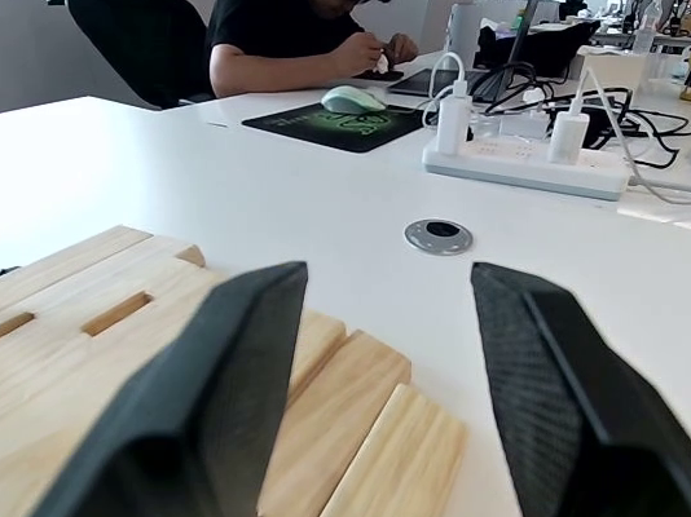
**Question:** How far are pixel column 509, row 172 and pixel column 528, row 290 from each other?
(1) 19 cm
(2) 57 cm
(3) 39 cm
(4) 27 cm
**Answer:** (3) 39 cm

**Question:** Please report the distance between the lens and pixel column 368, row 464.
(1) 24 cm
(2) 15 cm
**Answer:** (2) 15 cm

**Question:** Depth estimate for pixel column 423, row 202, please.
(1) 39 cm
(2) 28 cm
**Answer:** (1) 39 cm

